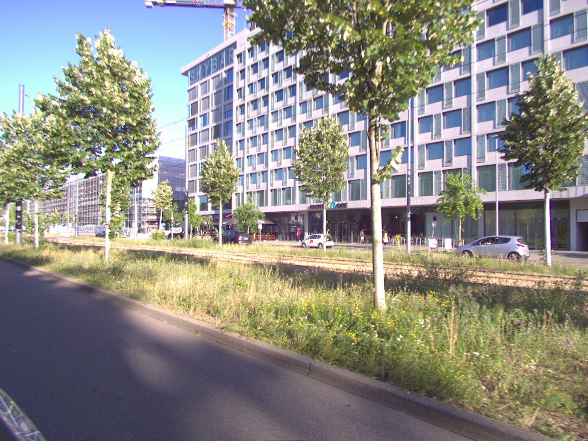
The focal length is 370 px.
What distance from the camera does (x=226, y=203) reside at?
2759 cm

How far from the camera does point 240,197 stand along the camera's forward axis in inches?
1900

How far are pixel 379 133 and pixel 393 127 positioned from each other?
209mm

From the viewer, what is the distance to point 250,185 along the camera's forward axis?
57.7 meters

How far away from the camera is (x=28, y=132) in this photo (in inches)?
716

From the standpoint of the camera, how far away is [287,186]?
5155 centimetres

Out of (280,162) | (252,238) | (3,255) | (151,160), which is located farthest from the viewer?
(280,162)

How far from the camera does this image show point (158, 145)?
12.6 meters

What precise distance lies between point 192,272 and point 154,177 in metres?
5.54

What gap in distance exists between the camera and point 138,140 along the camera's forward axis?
13.3 m

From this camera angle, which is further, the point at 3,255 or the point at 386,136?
the point at 3,255

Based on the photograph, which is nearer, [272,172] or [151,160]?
[151,160]

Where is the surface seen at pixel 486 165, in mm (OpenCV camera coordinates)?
(17669, -4881, 33590)

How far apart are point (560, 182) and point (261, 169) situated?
45.4m

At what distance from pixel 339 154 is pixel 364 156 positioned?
2469 cm

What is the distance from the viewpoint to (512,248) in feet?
66.6

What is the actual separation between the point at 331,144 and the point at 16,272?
15.4 m

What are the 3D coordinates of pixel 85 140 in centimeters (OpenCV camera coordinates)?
(-659, -246, 1159)

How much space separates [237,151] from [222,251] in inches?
1615

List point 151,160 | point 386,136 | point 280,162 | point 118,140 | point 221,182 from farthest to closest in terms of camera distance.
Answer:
1. point 280,162
2. point 221,182
3. point 151,160
4. point 118,140
5. point 386,136

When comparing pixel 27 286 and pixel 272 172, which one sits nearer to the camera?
pixel 27 286

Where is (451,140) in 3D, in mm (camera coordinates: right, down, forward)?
(15321, -7543, 35675)

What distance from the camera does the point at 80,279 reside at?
31.6ft
